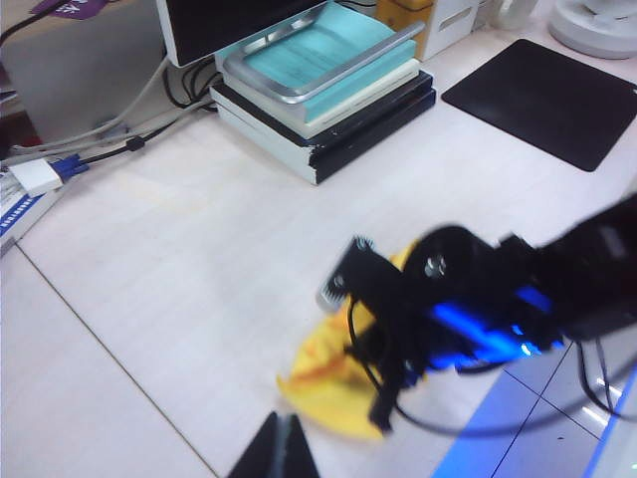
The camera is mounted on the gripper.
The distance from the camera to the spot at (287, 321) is 48 centimeters.
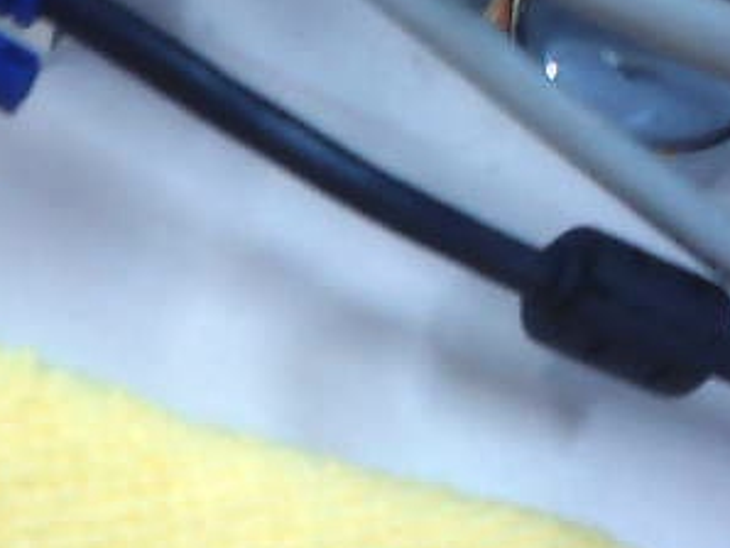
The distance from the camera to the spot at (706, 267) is 15 centimeters.
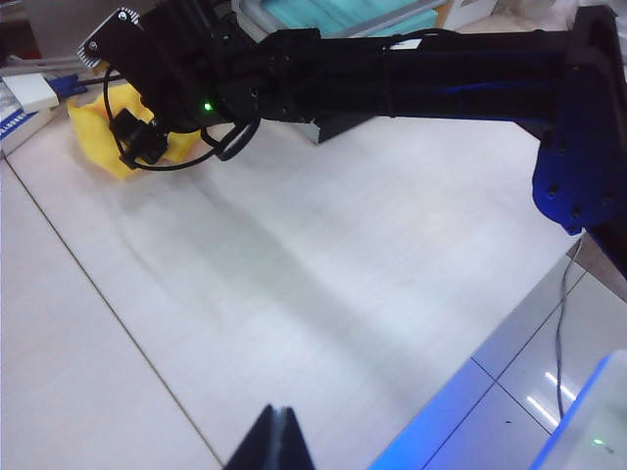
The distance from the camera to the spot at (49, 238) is 46 centimeters.
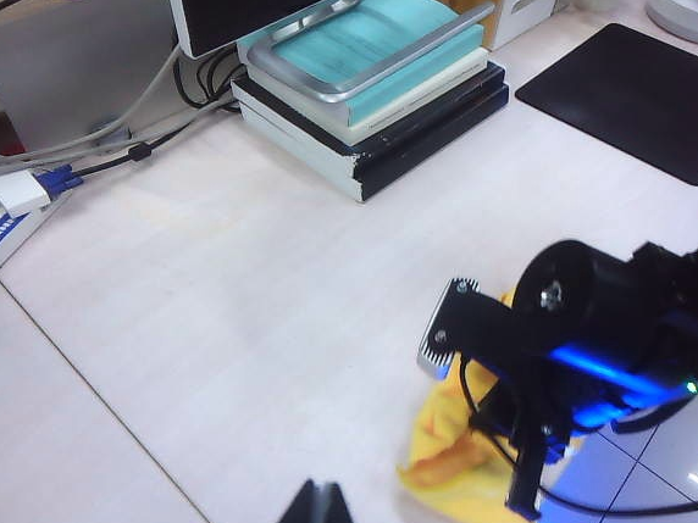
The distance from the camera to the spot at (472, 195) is 64 centimeters.
